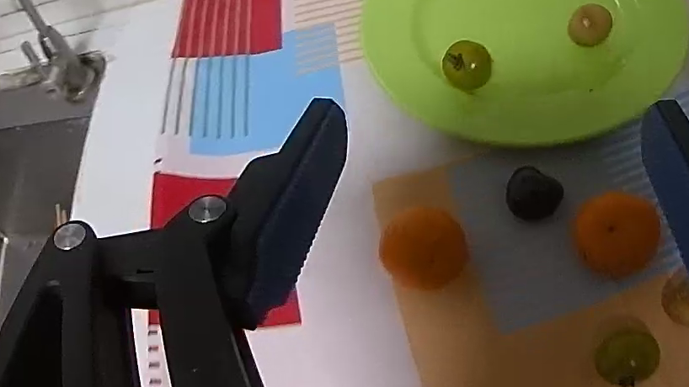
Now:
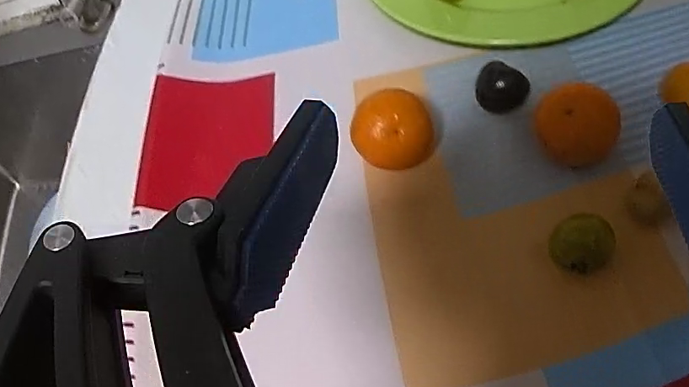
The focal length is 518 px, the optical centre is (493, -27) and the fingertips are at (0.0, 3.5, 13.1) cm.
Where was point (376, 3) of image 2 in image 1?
[388, 92]
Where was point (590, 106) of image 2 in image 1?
[631, 221]
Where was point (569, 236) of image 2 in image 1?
[615, 353]
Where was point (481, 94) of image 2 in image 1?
[512, 202]
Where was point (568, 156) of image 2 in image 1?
[609, 268]
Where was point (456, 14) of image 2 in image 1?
[477, 106]
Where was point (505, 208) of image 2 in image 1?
[545, 321]
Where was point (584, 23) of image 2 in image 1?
[615, 117]
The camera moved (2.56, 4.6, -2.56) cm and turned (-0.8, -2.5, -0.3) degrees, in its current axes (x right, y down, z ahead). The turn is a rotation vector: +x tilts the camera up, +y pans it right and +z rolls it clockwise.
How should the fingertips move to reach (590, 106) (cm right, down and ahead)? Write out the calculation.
Same point in image 1: (631, 221)
Lens distortion: too large to triangulate
Estimated depth ~ 22.7 cm
Right of the camera ~ 4.4 cm
Down from the camera ~ 6.0 cm
Offset = (right, down, depth) - fingertips = (4.4, 6.0, 22.7) - (0.0, 3.5, 13.1) = (4.4, 2.5, 9.6) cm
Between the fingers? no
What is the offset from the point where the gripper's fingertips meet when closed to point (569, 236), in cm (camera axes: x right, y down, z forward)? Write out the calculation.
Same point in image 1: (615, 353)
Lens distortion: too large to triangulate
Estimated depth ~ 18.8 cm
Right of the camera ~ 3.1 cm
Down from the camera ~ 10.6 cm
Offset = (right, down, depth) - fingertips = (3.1, 10.6, 18.8) - (0.0, 3.5, 13.1) = (3.1, 7.1, 5.7) cm
Between the fingers? no
